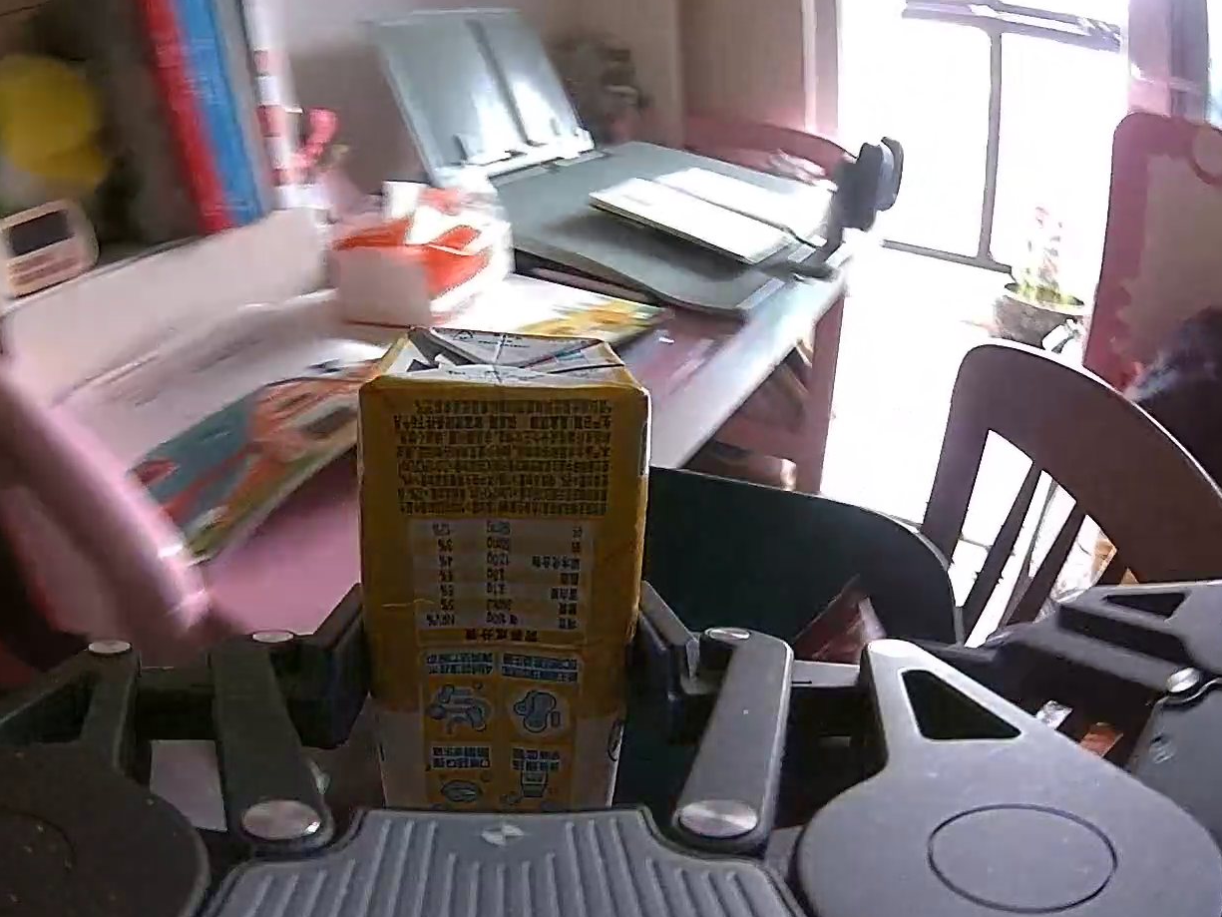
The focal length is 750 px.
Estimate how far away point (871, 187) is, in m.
0.562
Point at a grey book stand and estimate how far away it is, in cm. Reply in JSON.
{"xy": [568, 157], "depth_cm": 91.5}
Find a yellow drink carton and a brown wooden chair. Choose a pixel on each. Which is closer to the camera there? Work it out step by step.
Yellow drink carton: at (503, 546), depth: about 10.4 cm
Brown wooden chair: at (1086, 476), depth: about 37.0 cm
Compare the depths: 10.4 < 37.0
Closer to the camera: yellow drink carton
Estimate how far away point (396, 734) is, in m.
0.114
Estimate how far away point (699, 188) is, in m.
0.758
